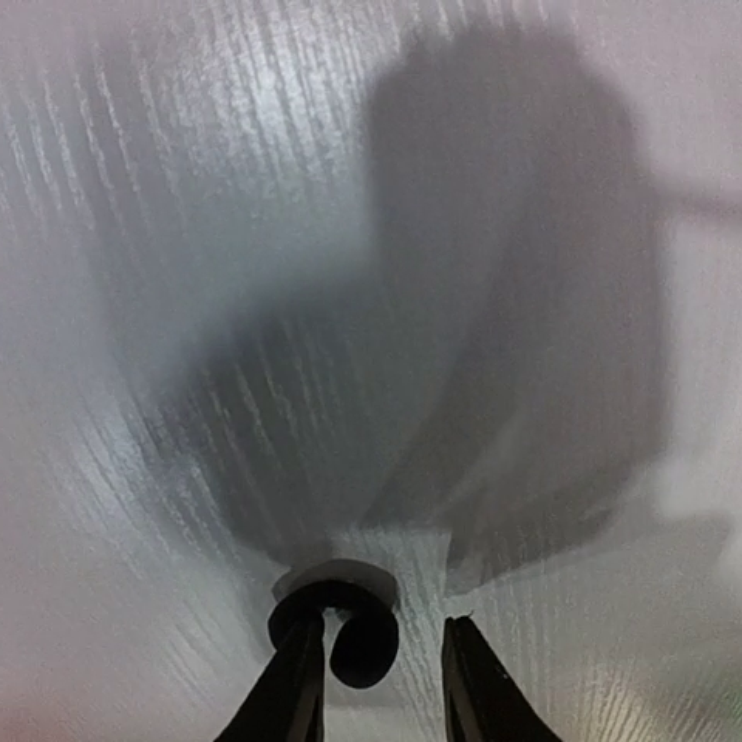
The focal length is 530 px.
[request] fingertips to the tiny earbud at (362,650), full move in tool frame pls
(Unit: centimetres)
[reply] The gripper-frame move from the fingertips to the tiny earbud at (362,650) is 0.4 cm left, 0.5 cm down and 0.2 cm forward.
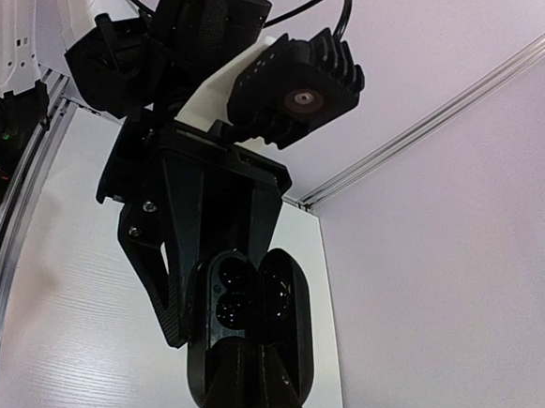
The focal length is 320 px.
[request] fingertips to the case at (227,297), full move in tool frame pls
(Unit: centimetres)
[reply] The gripper-frame move from the fingertips to the case at (227,297) is 0.8 cm left, 0.4 cm up and 2.5 cm forward.
